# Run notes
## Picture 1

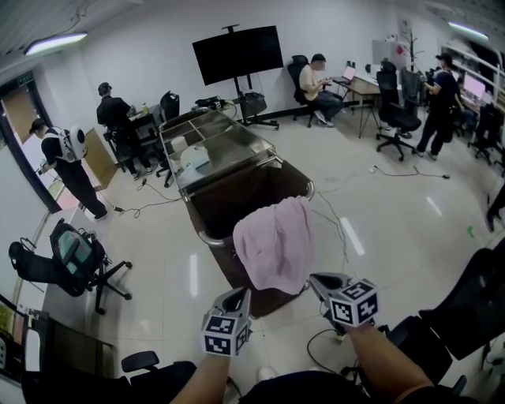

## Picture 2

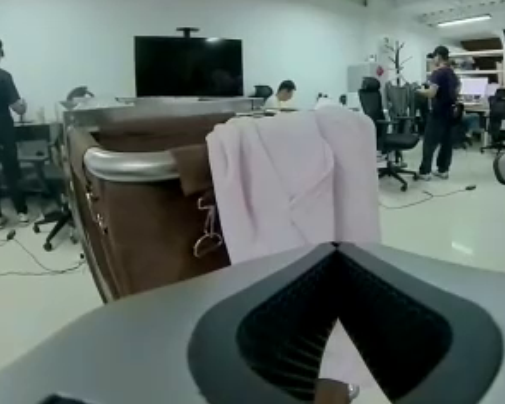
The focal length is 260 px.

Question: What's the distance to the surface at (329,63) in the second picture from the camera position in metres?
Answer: The surface at (329,63) in the second picture has a depth from the camera of 3.69 meters.

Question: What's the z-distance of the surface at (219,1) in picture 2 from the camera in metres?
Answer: Relative to the camera, the surface at (219,1) in picture 2 sits at a depth of 2.81 meters.

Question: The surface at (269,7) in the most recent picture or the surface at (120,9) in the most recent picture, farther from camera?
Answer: Seen from the camera, of the surface at (269,7) in the most recent picture and the surface at (120,9) in the most recent picture the further one is the surface at (269,7) in the most recent picture.

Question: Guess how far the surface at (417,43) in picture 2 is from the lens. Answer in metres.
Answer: The camera sees the surface at (417,43) in picture 2 at a depth of 3.72 meters.

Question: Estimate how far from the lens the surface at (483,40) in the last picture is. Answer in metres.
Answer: The camera sees the surface at (483,40) in the last picture at a depth of 3.23 meters.

